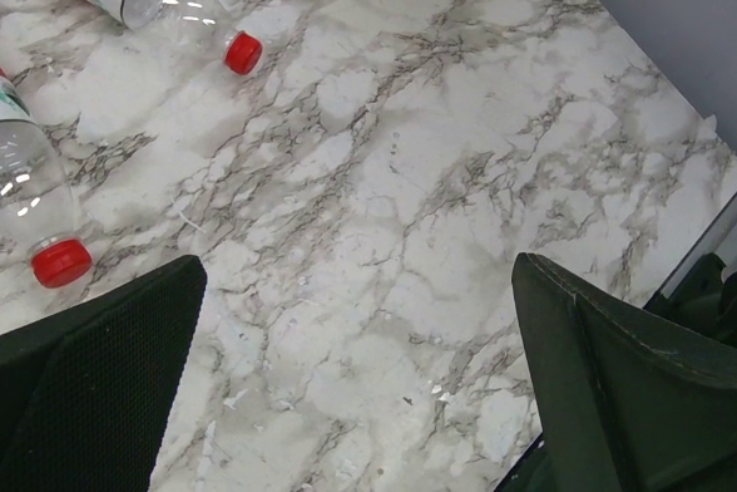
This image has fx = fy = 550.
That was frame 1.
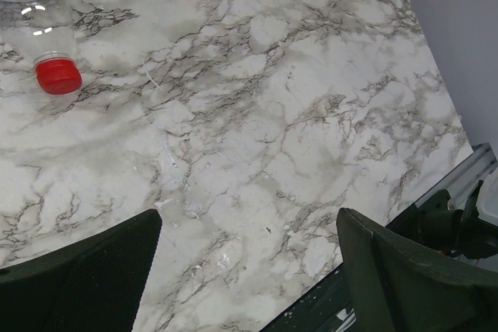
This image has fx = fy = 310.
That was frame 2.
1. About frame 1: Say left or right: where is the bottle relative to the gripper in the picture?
Left.
